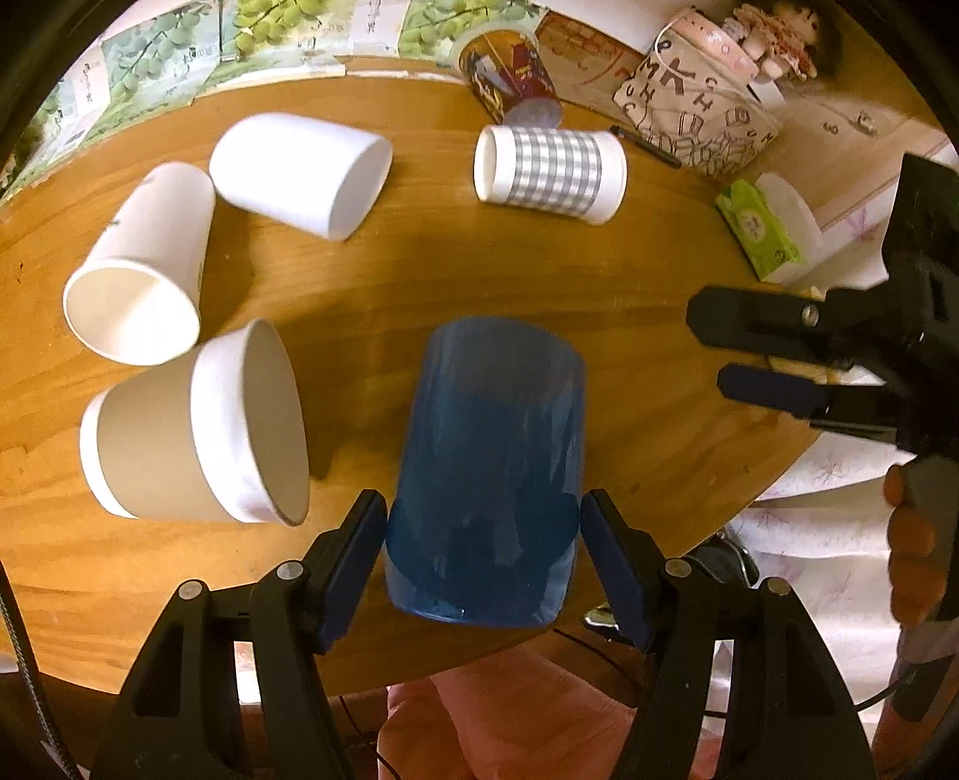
Q1. Determine whether the blue cup seen at [484, 515] is narrower than 4.6 inches. Reply YES or NO.
A1. YES.

Q2. which one closer to camera, the blue cup seen at [484, 515] or the plain white cup seen at [321, 180]?
A2. The blue cup.

